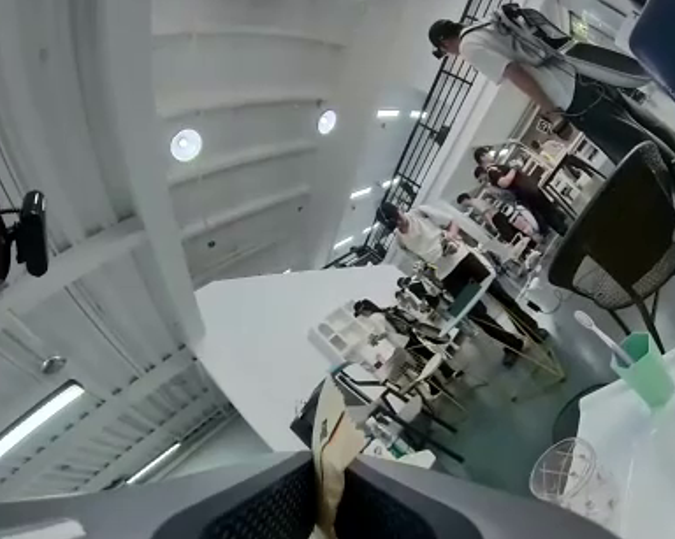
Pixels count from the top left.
If you measured straight from the spot at pixel (210, 125) to the spot at pixel (271, 157) with a ruler, what would you get?
[A] 1.7 metres [B] 5.6 metres [C] 1.0 metres [D] 3.1 metres
[A] 1.7 metres

distance from the spot at pixel (136, 122) to the spot at pixel (220, 236)?
[A] 8.8 metres [B] 5.3 metres [C] 14.4 metres
[B] 5.3 metres

Which has the lower depth value, the spot at pixel (210, 125) or the spot at pixel (312, 176)?
[A] the spot at pixel (210, 125) [B] the spot at pixel (312, 176)
[A] the spot at pixel (210, 125)

how far between the spot at pixel (250, 107) and the spot at pixel (273, 79)
[A] 0.7 metres [B] 1.5 metres
[A] 0.7 metres

So how far away from us is the spot at pixel (250, 107) in this picture?
[A] 4.9 metres [B] 2.4 metres
[A] 4.9 metres

Can you see whether the spot at pixel (273, 79) or the spot at pixel (136, 122) is farther from the camera?
[A] the spot at pixel (136, 122) [B] the spot at pixel (273, 79)
[B] the spot at pixel (273, 79)

